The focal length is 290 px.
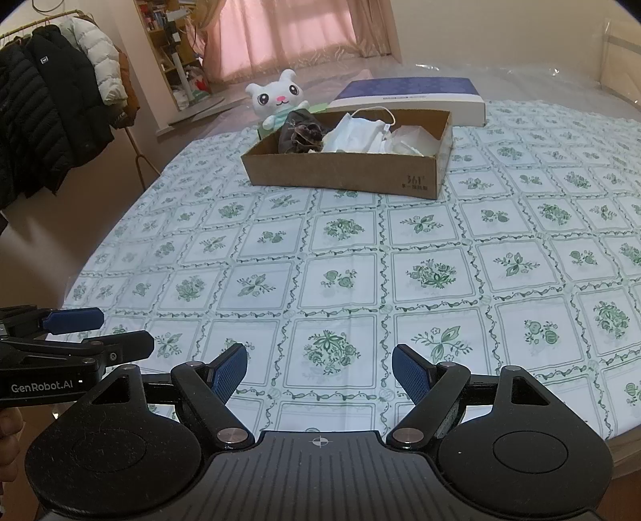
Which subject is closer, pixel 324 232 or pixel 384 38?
pixel 324 232

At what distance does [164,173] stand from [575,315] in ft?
2.972

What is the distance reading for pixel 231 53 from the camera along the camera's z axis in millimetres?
1734

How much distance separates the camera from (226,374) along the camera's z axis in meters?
0.101

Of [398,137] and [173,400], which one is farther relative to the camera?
[398,137]

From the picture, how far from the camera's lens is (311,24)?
1.542 meters

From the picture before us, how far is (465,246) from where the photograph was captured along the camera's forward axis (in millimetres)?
316

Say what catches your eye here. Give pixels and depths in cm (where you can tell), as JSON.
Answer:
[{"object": "white plush bunny", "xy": [280, 98], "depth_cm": 59.0}, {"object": "shallow cardboard box", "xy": [344, 172], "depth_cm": 42.3}, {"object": "white face mask", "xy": [360, 134], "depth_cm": 47.1}, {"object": "dark brown cloth", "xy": [300, 134], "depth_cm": 45.2}, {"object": "clear plastic bag", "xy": [413, 142]}]

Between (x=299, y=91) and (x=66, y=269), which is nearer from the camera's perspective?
(x=299, y=91)

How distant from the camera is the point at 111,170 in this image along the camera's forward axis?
1.264 m

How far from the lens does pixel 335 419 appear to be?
0.753ft

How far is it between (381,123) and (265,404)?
1.540 feet

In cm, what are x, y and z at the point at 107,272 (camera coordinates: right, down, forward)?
(-40.3, -0.9, 47.0)

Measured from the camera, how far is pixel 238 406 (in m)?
0.256

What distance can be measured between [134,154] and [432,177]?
1.712m

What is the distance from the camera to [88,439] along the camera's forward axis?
0.144ft

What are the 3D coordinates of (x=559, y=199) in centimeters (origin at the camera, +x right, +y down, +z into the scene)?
(34.9, -11.2, 32.1)

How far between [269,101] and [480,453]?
2.330ft
